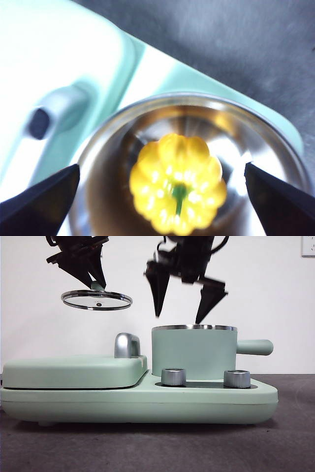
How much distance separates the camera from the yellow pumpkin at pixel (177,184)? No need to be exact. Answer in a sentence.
The camera is 0.17 meters from the yellow pumpkin at pixel (177,184).

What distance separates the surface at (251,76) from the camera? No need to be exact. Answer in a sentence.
Its depth is about 0.26 meters.

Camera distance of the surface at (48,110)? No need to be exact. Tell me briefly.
Depth: 0.15 meters.

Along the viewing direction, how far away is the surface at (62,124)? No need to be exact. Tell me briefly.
0.16 meters or so.

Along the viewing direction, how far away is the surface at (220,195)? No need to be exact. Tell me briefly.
Depth: 0.17 meters.

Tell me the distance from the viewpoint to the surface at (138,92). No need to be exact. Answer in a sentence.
I'd say 0.20 meters.

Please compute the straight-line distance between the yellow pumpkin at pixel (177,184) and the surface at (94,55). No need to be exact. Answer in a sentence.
It's about 0.12 meters.

